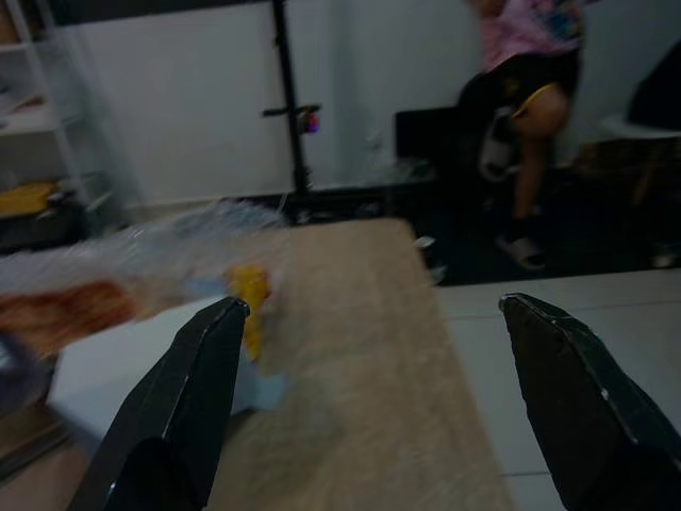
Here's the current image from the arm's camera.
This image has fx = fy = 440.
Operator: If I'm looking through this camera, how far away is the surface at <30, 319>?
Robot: I'd estimate 32.0 cm.
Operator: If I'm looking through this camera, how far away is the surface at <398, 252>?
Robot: I'd estimate 45.6 cm.
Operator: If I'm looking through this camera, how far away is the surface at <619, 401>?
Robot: I'd estimate 6.8 cm.
